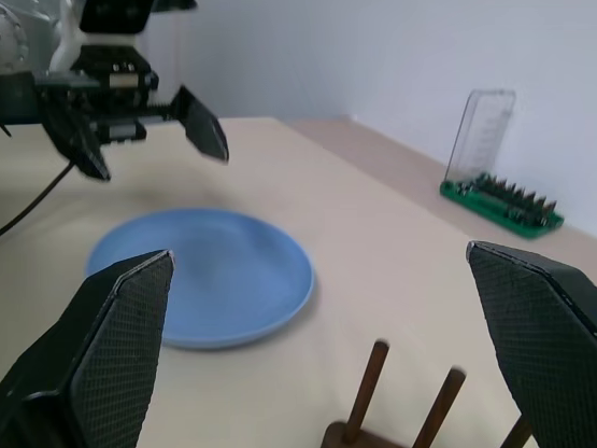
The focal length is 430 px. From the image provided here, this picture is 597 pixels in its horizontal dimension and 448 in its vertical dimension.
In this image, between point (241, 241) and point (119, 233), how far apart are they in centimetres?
11.3

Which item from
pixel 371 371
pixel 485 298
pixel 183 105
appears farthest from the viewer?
pixel 183 105

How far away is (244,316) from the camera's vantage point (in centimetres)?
33.2

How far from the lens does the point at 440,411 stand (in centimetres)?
21.4

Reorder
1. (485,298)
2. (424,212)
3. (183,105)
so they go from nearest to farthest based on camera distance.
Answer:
1. (485,298)
2. (183,105)
3. (424,212)

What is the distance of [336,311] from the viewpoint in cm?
36.6

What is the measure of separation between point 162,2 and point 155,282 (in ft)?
0.89

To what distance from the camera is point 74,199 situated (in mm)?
449

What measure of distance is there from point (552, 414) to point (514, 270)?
0.086ft

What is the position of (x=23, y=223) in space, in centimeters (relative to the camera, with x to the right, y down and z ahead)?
(-26.6, -0.1, 39.8)

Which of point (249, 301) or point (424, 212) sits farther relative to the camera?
point (424, 212)

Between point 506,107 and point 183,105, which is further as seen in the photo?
point 506,107

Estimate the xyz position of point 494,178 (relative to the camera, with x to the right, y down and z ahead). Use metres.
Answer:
(0.307, -0.072, 0.679)

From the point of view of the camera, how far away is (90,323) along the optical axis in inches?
2.49

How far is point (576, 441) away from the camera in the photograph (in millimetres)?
68

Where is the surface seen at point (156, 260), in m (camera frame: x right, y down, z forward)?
(-0.030, 0.008, 0.088)

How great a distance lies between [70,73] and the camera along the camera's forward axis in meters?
0.28

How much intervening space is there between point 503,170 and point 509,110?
0.313 feet

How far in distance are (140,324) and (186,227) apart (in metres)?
0.35

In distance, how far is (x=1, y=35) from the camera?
312mm

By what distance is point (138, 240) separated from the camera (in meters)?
0.39

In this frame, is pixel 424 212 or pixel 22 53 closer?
pixel 22 53

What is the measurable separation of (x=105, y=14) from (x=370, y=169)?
19.52 inches
